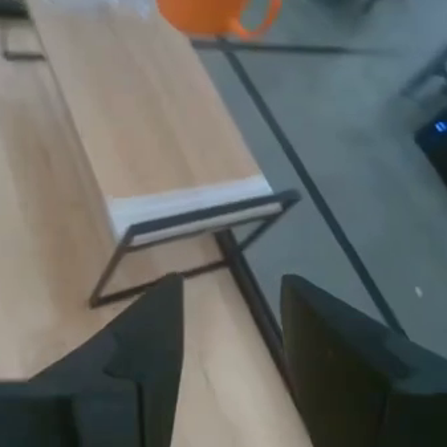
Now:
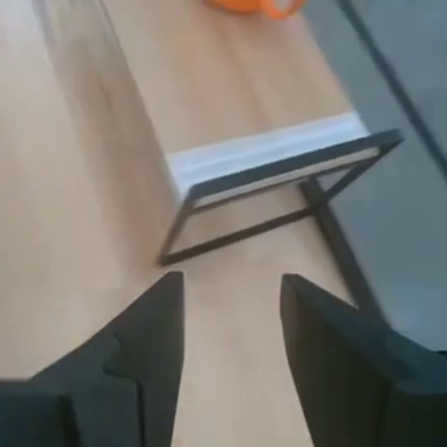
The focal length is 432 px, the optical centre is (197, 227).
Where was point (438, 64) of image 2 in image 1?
[331, 150]
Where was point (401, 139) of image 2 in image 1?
[299, 198]
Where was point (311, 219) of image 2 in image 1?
[226, 270]
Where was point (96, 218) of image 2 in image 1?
[30, 261]
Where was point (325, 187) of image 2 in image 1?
[238, 239]
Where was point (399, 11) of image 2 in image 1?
[299, 104]
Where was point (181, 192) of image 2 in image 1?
[118, 233]
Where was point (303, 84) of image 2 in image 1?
[221, 151]
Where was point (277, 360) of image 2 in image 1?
[199, 395]
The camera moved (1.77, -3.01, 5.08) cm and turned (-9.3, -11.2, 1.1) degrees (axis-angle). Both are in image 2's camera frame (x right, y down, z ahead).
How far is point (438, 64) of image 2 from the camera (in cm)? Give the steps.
In image 1: (331, 150)
Lens distortion: small
Without the rotation = (331, 150) rotated by (9.3, 11.2, -1.1) degrees = (438, 60)
Parallax in y = 60 - 64 = -4 px, too small to triangulate
Depth ≈ 192.6 cm
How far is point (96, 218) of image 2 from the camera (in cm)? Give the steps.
In image 1: (30, 261)
Lens distortion: small
Without the rotation = (30, 261) rotated by (9.3, 11.2, -1.1) degrees = (121, 193)
Parallax in x = 121 - 96 = 25 px
Pixels from centre = 121 - 197 = -76 px
Depth = (focal length · move right - pixels from centre · move ahead) / parallax = (432 · 1.77 - (-76) · 5.08) / 25 = (764.64 - (-386.08)) / 25 = 1150.72 / 25 = 46.0 cm
